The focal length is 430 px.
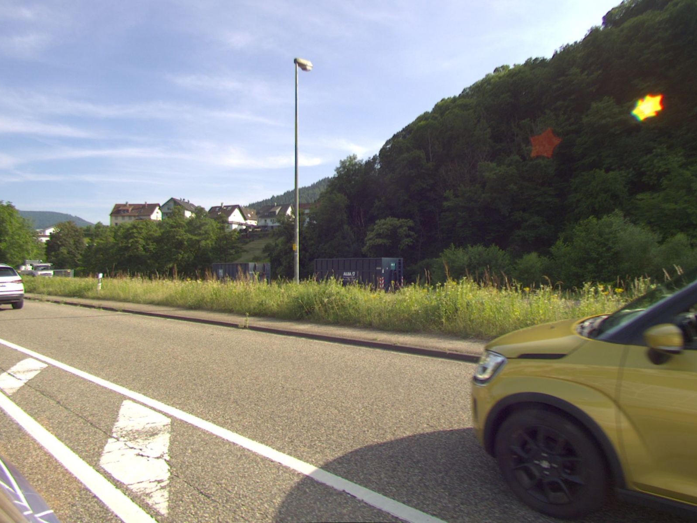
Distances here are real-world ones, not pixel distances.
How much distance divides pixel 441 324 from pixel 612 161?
79864 millimetres

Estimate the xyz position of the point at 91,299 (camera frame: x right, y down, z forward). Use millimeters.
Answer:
(-11492, 1639, 19544)

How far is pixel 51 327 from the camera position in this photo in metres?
11.3

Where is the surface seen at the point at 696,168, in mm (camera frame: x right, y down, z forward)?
(46539, -12150, 57549)

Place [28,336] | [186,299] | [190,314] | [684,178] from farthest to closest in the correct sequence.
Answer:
[684,178] > [186,299] > [190,314] > [28,336]

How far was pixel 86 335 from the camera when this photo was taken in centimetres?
966

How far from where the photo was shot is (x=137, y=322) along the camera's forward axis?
38.5ft

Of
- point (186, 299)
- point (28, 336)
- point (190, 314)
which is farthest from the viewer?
point (186, 299)

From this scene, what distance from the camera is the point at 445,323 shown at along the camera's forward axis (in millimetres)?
8283

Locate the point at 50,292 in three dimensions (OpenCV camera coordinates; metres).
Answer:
(-15.94, 1.63, 23.47)

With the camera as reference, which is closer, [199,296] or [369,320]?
[369,320]

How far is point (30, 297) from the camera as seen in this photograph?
49.0 ft

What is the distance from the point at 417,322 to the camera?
8.70m

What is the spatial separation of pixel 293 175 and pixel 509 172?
6978cm

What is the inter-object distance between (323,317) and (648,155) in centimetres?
7733

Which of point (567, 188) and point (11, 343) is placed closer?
point (11, 343)

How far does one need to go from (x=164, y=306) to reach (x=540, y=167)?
7327cm

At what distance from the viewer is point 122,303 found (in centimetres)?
1750

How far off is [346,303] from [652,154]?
252 feet

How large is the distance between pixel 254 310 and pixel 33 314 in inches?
339

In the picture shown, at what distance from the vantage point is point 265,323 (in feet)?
33.2

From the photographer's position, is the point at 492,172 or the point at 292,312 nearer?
the point at 292,312

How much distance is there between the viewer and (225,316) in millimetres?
11939
